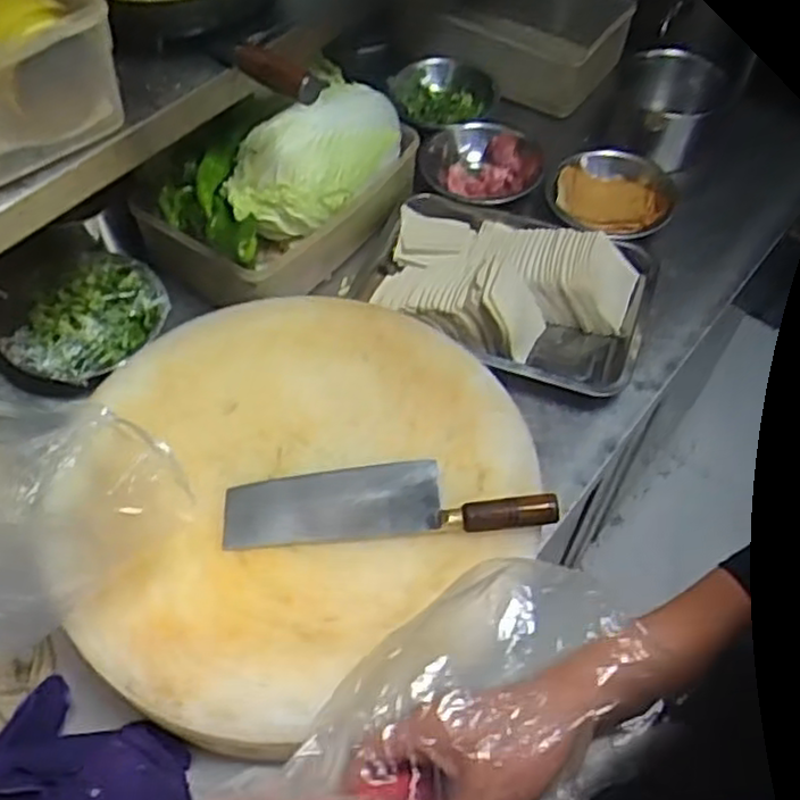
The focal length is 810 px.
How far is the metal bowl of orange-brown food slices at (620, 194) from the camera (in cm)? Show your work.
Edges: (546, 194), (677, 194)
Physical span ≈ 18.3 cm
Span in pixels = 677 − 546 = 131 px
Distance from the camera = focal length × physical span ÷ span in pixels = 810 × 18.3 ÷ 131 = 113.2 cm
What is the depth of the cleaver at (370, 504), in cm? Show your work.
Edges: (224, 517), (551, 493)
Physical span ≈ 30.4 cm
Span in pixels = √((551 − 224)² + (517 − 493)²) = 328 px
Distance from the camera = focal length × physical span ÷ span in pixels = 810 × 30.4 ÷ 328 = 75.1 cm
